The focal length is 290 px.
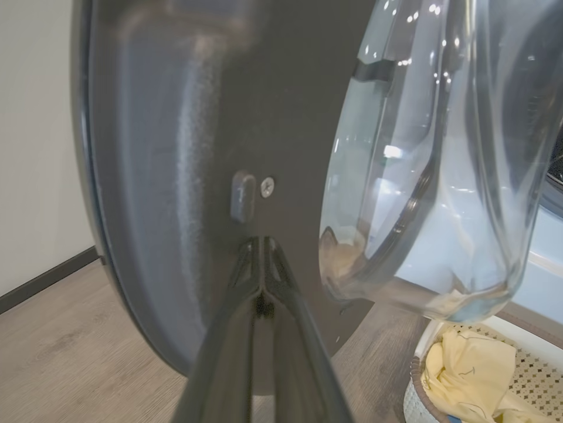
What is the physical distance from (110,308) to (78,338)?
9.2cm

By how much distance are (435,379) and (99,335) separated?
687 millimetres

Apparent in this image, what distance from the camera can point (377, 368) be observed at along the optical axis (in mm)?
556

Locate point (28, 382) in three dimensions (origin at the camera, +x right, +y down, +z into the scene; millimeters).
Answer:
(-522, 354, 547)

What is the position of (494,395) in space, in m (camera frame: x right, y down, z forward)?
(0.321, 0.277, 0.439)

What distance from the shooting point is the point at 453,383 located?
45.7 cm

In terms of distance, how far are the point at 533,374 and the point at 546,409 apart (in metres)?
0.05

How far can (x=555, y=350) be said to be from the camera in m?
0.44

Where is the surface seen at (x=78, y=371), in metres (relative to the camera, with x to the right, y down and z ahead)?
(-0.425, 0.337, 0.572)

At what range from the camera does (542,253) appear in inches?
17.50

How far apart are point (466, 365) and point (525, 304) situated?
0.475ft

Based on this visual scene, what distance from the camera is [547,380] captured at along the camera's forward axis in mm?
446

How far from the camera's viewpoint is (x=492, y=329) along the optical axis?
1.574 feet

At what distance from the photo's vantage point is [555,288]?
1.443ft

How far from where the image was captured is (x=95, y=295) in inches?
29.16

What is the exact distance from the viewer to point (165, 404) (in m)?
0.53
